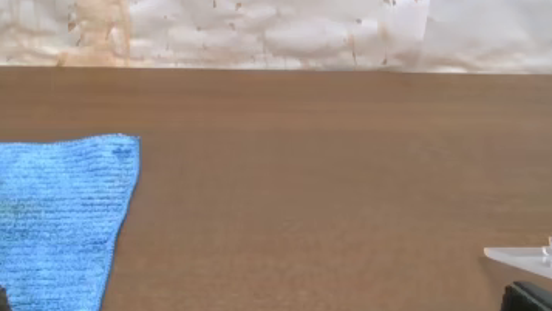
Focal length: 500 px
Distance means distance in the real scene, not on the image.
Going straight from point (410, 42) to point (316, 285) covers 0.40 meters.
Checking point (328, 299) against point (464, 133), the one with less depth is point (328, 299).
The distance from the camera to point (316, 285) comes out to 0.33 meters.
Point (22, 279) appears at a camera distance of 0.31 meters.
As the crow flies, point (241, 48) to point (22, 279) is 0.39 meters.
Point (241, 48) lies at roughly 0.61 meters from the camera.
